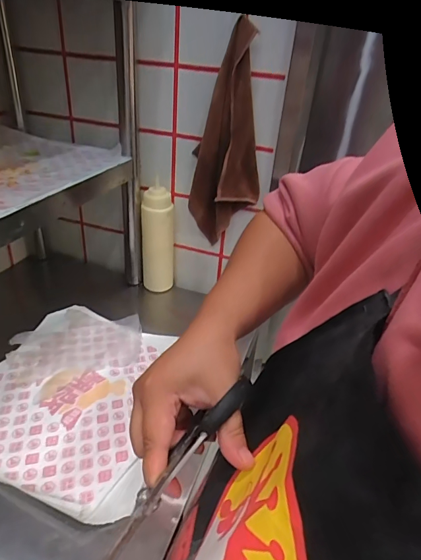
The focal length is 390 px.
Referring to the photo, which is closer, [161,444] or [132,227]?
[161,444]

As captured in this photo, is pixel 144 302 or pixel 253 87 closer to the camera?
pixel 253 87

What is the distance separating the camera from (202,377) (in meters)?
0.273

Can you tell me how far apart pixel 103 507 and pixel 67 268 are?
0.625m

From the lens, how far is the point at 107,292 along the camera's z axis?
97.6 cm

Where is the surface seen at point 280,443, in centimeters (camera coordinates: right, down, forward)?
(3.8, 8.8, 20.8)

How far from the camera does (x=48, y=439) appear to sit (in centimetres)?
53.6

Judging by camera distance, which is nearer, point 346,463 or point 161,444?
point 346,463

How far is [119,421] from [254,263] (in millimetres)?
352

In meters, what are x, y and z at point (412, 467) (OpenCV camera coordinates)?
(0.067, 0.062, 0.128)

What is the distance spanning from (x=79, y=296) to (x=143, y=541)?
0.625m

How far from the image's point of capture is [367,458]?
143mm

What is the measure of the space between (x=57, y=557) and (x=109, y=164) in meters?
0.579

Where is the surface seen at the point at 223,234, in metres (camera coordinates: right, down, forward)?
(0.027, -0.094, 0.800)

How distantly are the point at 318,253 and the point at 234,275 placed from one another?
77mm

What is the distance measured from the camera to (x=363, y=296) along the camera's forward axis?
0.248 m

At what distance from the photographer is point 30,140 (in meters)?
0.771

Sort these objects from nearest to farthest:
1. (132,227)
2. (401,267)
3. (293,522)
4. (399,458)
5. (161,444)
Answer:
(399,458) → (293,522) → (401,267) → (161,444) → (132,227)

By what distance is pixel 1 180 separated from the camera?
580 mm

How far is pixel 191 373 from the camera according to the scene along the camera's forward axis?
27.1 centimetres

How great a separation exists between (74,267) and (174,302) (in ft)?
0.942

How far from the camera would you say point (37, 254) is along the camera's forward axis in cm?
96.3

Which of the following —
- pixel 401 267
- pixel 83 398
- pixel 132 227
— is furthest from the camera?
pixel 132 227
